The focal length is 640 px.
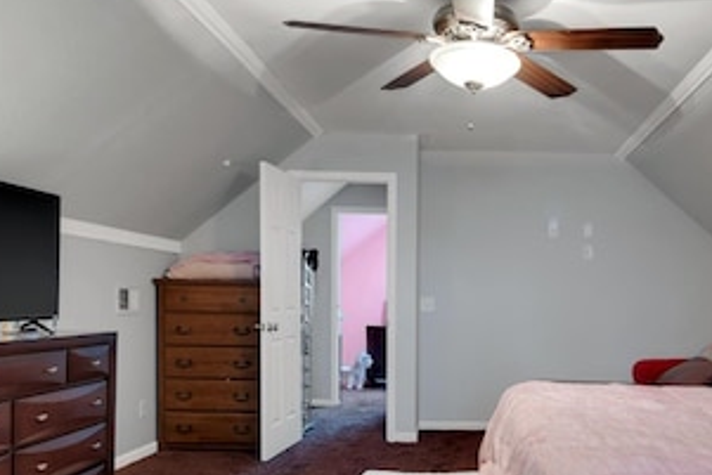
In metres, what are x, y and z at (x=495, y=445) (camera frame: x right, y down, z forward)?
(0.52, 0.78, 2.26)

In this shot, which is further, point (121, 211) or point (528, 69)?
point (121, 211)

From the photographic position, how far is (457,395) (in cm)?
521

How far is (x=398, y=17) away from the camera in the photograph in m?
3.06

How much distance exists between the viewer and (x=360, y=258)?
9250 mm

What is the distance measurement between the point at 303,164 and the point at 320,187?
132cm

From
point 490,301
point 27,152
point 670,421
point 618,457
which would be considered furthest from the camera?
point 490,301

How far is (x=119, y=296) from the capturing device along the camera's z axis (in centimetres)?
452

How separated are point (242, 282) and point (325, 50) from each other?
194cm

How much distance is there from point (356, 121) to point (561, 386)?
8.62 feet

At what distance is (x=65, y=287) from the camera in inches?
158

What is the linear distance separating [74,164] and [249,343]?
1.68 metres

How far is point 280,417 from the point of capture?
4.55m

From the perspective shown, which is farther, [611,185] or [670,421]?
[611,185]

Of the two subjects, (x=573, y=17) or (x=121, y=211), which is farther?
(x=121, y=211)

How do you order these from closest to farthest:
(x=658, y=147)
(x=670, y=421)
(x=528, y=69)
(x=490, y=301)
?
(x=670, y=421) < (x=528, y=69) < (x=658, y=147) < (x=490, y=301)

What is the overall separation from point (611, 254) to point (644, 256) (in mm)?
282

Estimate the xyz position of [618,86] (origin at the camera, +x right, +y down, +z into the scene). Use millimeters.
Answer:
(1542, -879, 3603)

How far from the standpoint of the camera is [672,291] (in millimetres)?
4916

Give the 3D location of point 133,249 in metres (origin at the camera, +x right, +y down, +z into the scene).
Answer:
(-1.42, 0.12, 4.73)

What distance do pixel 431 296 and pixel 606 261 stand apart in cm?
151

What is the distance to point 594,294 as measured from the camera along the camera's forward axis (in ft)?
16.6

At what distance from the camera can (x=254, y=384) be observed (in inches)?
186
